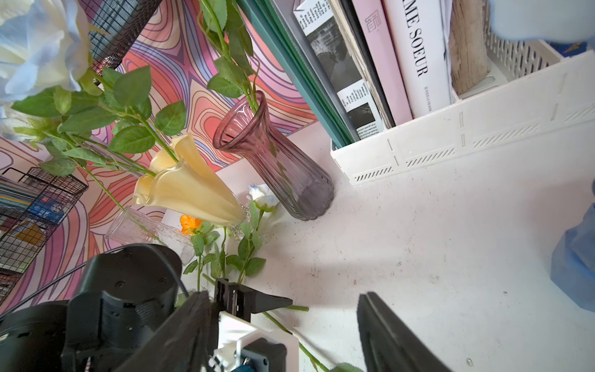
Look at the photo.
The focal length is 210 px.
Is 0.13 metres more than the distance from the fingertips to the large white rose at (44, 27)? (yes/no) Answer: no
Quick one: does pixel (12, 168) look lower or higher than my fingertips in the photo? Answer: higher
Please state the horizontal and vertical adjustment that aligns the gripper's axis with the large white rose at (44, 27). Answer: left 0.155 metres, up 0.113 metres
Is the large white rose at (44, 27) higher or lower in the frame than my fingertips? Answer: higher
